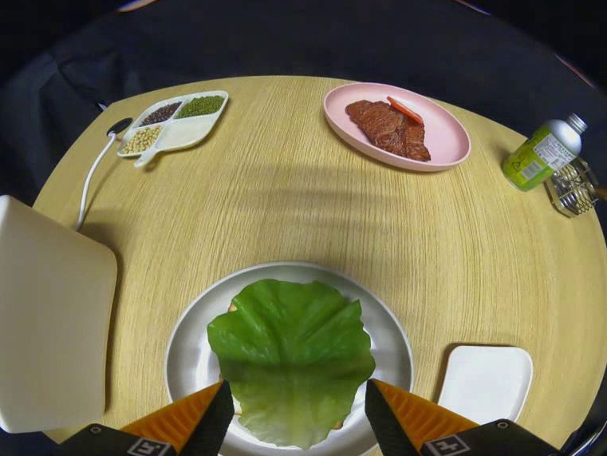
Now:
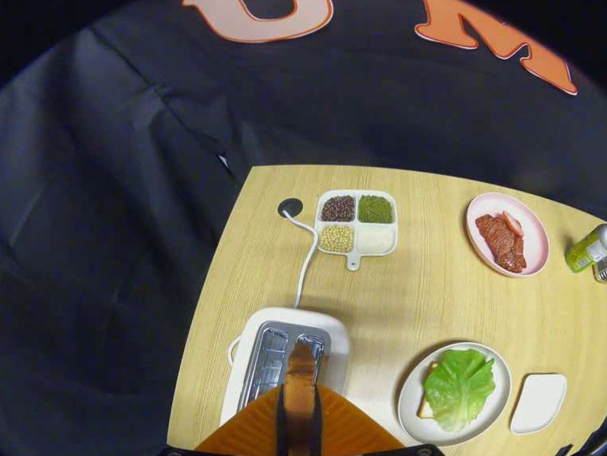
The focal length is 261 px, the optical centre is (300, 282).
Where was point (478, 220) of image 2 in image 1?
[348, 106]
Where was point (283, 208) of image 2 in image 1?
[114, 128]
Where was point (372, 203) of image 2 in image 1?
[201, 101]
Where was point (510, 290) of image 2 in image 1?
[405, 191]
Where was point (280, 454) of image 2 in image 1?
on the gripper
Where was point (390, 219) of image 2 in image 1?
[214, 110]
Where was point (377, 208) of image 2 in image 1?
[204, 105]
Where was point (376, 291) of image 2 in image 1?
[167, 195]
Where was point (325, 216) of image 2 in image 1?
[143, 123]
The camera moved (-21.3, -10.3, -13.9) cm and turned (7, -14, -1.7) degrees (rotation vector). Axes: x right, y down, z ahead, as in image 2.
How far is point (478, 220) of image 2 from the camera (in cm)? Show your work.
Match in image 1: (348, 106)
Lens distortion: too large to triangulate
Depth by eye: about 43.1 cm
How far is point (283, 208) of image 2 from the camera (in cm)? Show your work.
Match in image 1: (114, 128)
Lens distortion: too large to triangulate
Depth by eye: about 55.6 cm
